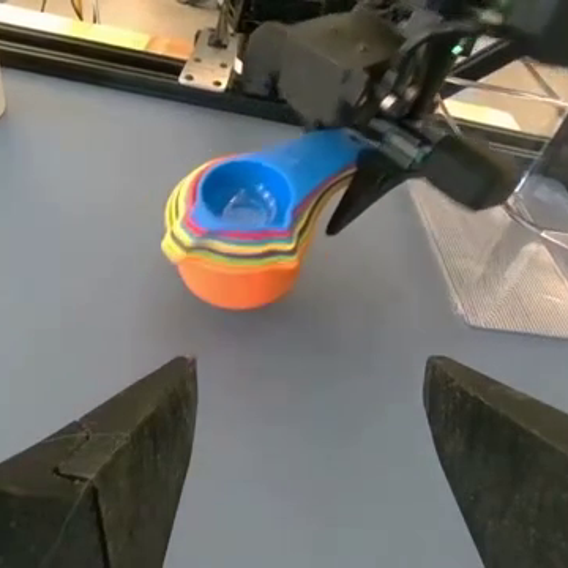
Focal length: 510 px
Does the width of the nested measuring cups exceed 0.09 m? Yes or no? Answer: No.
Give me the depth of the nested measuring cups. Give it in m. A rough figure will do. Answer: 0.27
